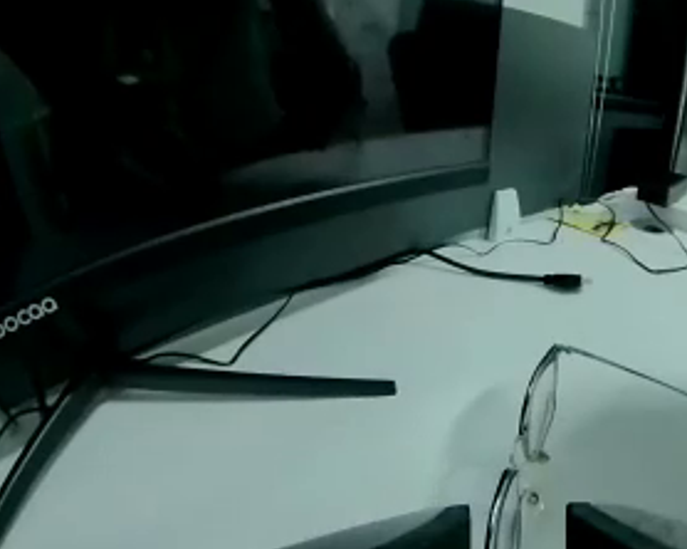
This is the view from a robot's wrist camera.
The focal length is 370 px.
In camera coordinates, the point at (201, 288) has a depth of 33.6 centimeters.
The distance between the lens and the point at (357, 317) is 32.9 centimeters.
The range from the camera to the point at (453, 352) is 26.1 centimeters.
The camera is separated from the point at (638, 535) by 5.0 centimeters.
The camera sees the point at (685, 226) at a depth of 38.4 centimeters.
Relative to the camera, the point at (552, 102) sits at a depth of 39.5 centimeters.
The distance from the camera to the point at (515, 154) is 40.7 centimeters.
